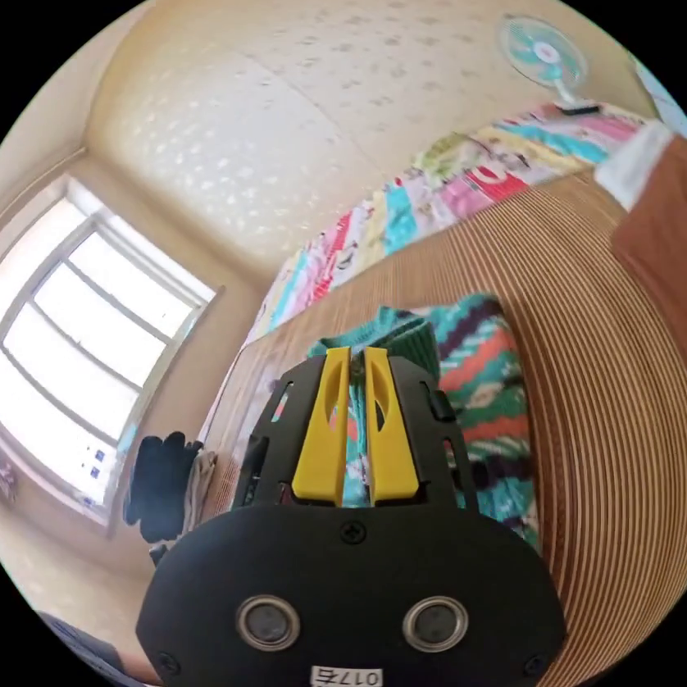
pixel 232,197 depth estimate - 121.3 centimeters.
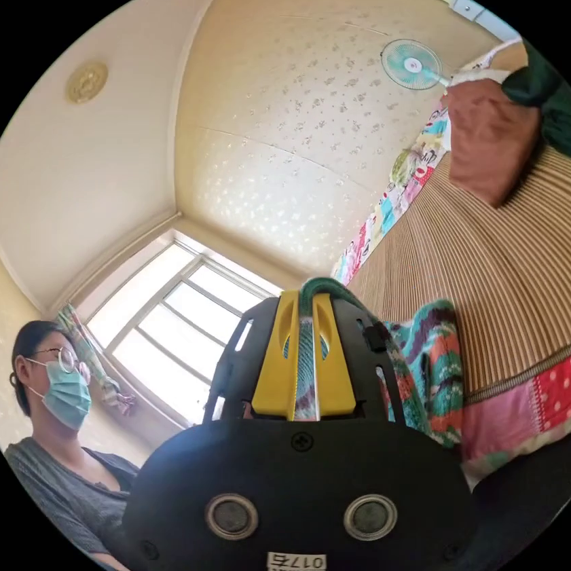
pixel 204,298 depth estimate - 226.6 centimeters.
